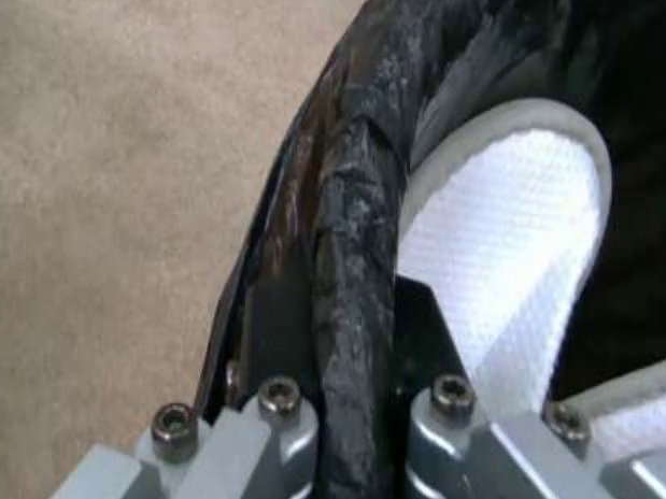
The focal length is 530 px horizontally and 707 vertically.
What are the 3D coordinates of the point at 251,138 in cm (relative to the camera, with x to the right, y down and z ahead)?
(-12.9, -13.0, 81.7)

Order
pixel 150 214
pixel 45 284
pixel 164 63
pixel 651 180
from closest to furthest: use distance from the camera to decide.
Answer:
pixel 651 180
pixel 45 284
pixel 150 214
pixel 164 63

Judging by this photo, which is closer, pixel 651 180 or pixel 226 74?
pixel 651 180

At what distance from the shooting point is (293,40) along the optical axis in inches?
40.45

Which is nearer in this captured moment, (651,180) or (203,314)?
(651,180)

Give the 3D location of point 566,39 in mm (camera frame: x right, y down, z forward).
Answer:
(74, -50, 177)

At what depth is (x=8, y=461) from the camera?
43.8 centimetres

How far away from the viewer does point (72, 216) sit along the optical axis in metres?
0.608

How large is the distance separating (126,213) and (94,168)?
0.071 m

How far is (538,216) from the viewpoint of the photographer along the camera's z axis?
0.618 feet

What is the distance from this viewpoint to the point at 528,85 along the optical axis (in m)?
0.184

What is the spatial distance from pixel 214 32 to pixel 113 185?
0.371 meters

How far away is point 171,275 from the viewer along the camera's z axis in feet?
2.024

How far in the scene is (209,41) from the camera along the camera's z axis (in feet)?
3.021

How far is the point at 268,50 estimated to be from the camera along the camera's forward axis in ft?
3.199

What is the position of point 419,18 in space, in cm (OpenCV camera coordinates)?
(2.1, -4.4, 13.7)

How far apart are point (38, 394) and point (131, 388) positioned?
8.8 centimetres

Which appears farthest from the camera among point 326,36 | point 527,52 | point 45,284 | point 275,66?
point 326,36

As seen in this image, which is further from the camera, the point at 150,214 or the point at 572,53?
the point at 150,214

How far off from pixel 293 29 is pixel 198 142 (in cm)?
37.7

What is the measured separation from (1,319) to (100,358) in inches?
4.05

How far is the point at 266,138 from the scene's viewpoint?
82.9 centimetres
